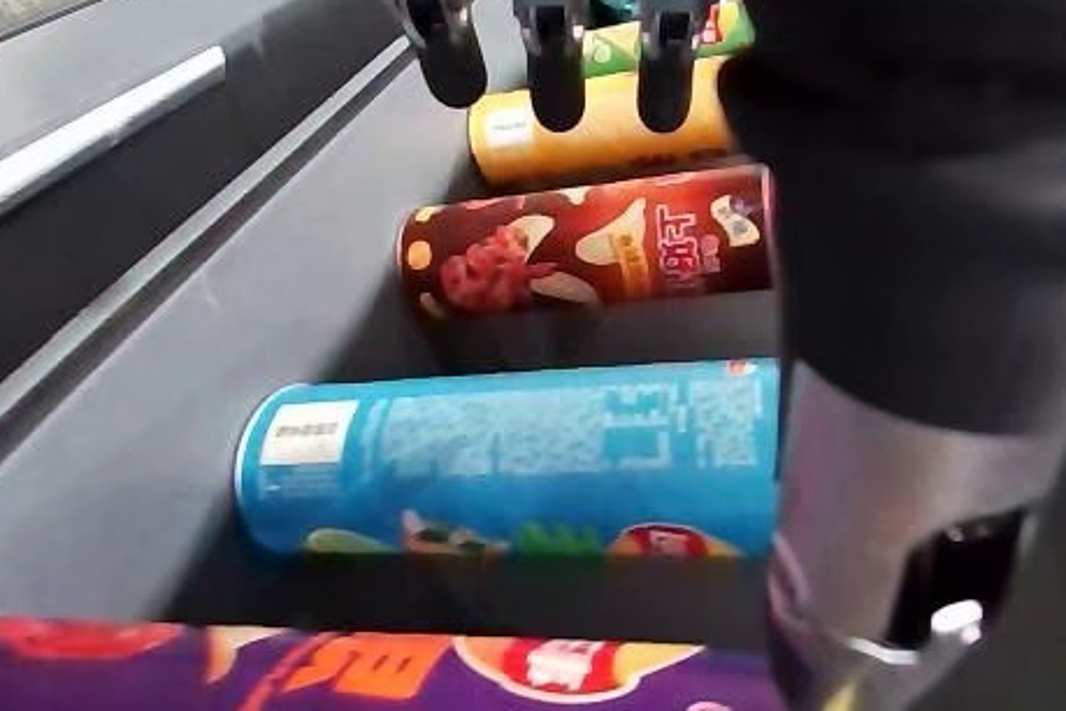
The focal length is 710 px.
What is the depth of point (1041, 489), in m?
0.069
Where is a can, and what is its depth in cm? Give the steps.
Pixel: (618, 461)
Endpoints: (506, 375), (506, 554)
Size in the image = 554 − 375 = 179 px
Real size ≈ 5.5 cm
Depth = focal length × real size / size in the image = 710 × 5.5 / 179 = 21.8 cm
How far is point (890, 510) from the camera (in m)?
0.070
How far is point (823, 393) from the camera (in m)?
0.069
